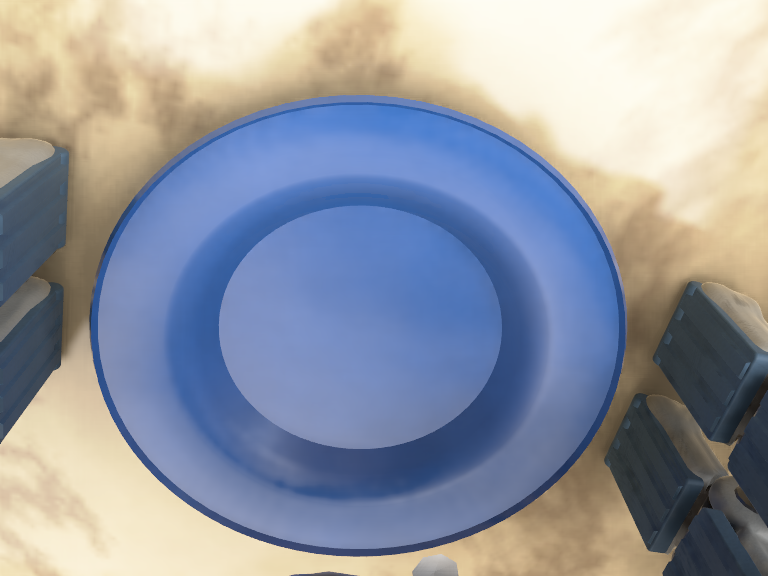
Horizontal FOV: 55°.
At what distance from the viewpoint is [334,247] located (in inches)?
5.39

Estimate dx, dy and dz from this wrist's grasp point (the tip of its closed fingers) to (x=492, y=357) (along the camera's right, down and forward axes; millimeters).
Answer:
(25, 7, -1)

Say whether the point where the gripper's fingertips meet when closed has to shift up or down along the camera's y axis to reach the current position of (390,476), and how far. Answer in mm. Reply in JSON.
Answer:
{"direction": "down", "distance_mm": 33}

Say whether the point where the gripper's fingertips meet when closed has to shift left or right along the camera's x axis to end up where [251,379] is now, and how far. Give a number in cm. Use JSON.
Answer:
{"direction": "left", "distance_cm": 2.4}

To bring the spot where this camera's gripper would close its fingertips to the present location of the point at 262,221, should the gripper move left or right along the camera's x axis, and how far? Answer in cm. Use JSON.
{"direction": "left", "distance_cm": 1.8}

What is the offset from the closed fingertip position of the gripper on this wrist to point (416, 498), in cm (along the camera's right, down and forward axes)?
(1.0, 3.8, 0.6)

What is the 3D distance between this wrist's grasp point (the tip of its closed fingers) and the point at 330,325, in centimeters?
0.9

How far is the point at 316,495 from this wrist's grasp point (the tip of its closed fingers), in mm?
39

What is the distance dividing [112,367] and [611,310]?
9.3 cm

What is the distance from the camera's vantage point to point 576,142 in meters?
0.13

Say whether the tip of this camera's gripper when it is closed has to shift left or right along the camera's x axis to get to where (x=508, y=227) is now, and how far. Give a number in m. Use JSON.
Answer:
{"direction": "right", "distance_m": 0.025}

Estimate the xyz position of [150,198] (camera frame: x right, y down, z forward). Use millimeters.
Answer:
(-39, -15, 122)

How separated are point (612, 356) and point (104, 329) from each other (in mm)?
95

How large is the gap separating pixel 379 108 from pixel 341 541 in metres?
0.10

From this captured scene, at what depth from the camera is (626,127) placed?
0.13 metres

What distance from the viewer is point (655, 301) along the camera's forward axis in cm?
14.9

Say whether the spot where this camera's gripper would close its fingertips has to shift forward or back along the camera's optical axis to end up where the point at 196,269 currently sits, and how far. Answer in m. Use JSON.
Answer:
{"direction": "back", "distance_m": 0.019}

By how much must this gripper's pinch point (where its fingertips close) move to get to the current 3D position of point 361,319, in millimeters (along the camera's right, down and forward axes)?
(-1, -1, -6)

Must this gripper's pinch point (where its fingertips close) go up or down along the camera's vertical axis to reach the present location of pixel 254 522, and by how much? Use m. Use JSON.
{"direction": "down", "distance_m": 0.043}

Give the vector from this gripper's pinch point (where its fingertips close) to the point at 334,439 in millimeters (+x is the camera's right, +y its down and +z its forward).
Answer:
(-7, 26, 8)
